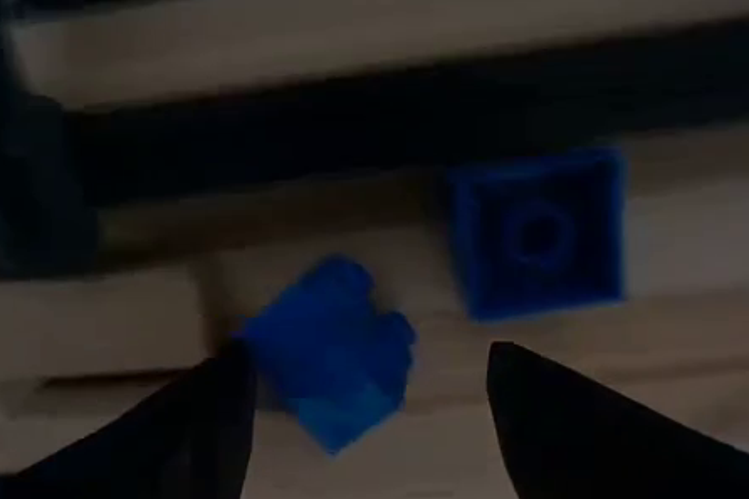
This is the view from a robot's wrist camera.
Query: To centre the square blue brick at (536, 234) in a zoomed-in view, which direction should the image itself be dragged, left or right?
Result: left
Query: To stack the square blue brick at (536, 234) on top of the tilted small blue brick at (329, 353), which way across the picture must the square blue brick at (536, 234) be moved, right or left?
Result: left
